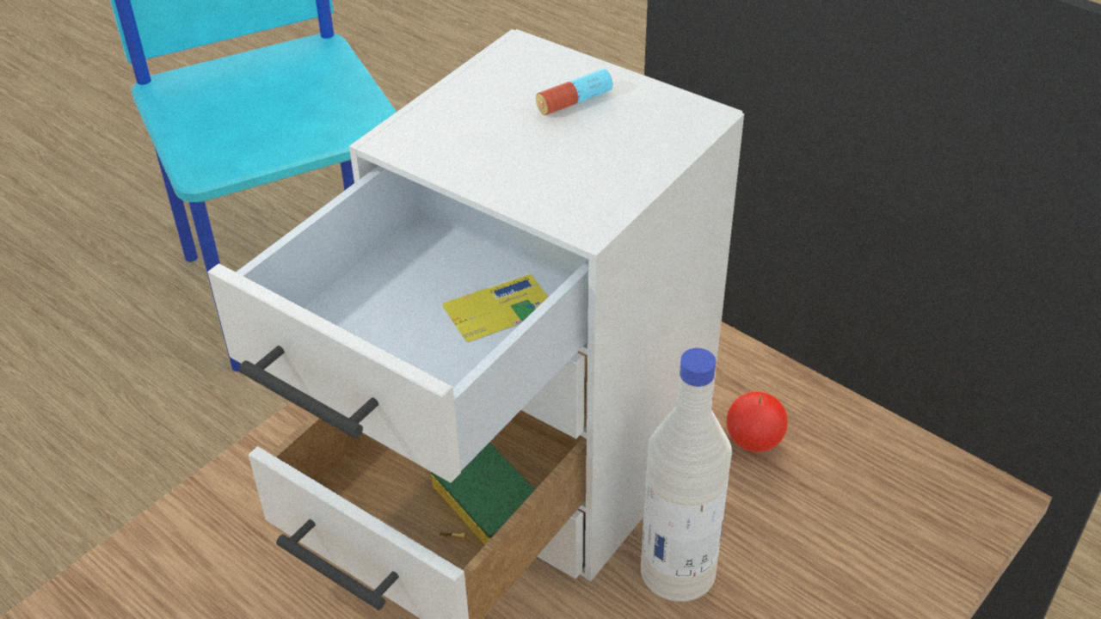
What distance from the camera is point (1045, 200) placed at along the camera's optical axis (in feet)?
4.774

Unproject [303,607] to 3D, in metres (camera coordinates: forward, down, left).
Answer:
(1.258, 0.295, 0.245)

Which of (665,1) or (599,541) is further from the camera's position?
(665,1)

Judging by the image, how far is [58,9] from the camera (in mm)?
3635

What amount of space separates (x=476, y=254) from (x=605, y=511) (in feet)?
0.939

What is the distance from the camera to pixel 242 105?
244.2 cm

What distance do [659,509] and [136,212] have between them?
2.101 meters

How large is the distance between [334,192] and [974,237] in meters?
1.781

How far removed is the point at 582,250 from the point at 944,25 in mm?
657

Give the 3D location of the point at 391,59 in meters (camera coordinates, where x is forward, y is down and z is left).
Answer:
(3.415, -0.672, 0.427)

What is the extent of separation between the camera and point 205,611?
1256 mm

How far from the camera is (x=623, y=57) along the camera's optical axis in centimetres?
341.1

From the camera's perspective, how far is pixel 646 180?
1.055 meters

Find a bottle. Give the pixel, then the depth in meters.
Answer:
(685,488), 1.139 meters

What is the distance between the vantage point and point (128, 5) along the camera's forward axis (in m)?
2.387

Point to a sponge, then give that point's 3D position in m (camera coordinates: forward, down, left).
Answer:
(485,492), at (1.182, 0.170, 0.060)

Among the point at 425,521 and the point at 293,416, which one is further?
the point at 293,416

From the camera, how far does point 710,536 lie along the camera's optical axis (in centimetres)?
119.8

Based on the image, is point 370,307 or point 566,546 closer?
point 370,307
